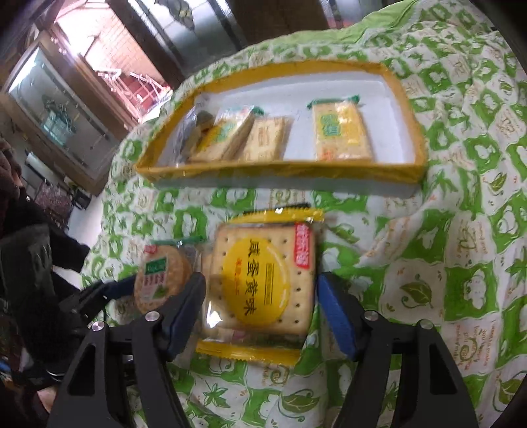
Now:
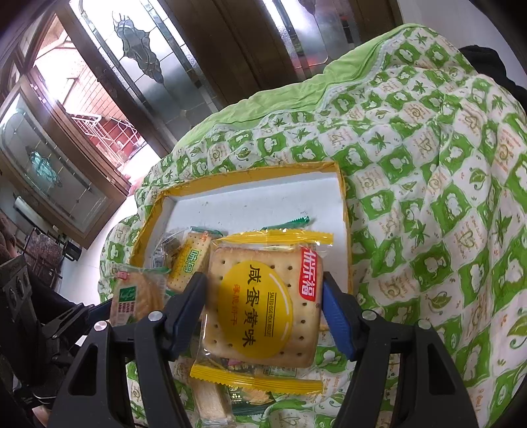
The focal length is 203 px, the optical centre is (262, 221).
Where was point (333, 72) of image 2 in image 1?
[371, 21]
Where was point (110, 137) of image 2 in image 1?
[130, 91]
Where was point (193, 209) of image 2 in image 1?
[229, 102]
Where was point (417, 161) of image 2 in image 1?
[453, 77]
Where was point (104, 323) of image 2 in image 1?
on the gripper
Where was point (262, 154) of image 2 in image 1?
[308, 57]
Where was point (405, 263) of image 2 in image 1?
[459, 143]
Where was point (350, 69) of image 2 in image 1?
[388, 19]
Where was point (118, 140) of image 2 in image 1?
[137, 94]
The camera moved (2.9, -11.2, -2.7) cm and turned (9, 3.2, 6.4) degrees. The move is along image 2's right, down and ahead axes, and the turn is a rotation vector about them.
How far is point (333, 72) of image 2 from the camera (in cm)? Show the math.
Match in image 1: (371, 21)
Lens distortion: too large to triangulate
Depth by eye ≈ 34.4 cm
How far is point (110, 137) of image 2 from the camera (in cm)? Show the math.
Match in image 1: (130, 91)
Lens distortion: too large to triangulate
Depth by eye ≈ 277.2 cm
